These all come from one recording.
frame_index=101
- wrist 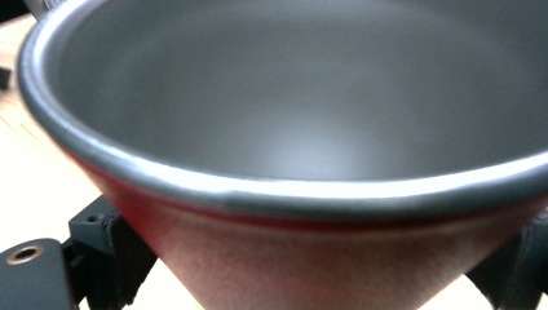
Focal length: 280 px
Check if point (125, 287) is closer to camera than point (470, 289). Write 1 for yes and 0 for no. 1
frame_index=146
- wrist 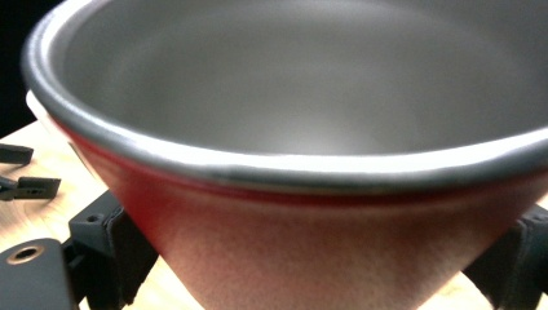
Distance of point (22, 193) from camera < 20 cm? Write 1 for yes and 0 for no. 0
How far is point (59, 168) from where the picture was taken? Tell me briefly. 35.5 cm or so.
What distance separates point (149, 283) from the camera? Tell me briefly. About 23.4 cm from the camera.
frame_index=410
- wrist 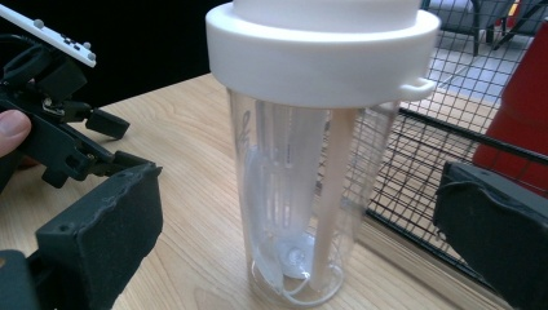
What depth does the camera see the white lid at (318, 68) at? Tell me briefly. It's roughly 7.8 cm from the lens.
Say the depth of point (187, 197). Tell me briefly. 25.0 cm.
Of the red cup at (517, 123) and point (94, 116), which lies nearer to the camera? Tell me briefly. Closer: the red cup at (517, 123)
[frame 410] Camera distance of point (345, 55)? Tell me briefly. Looks like 7.6 cm.
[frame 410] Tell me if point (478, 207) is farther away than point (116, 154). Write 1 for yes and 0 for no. 0
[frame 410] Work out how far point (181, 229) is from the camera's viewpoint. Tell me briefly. Depth: 22.1 cm.
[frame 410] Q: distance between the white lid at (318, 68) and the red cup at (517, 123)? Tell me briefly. Estimated: 22.3 cm.
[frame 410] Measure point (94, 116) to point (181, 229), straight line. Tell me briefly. They're about 17.3 cm apart.
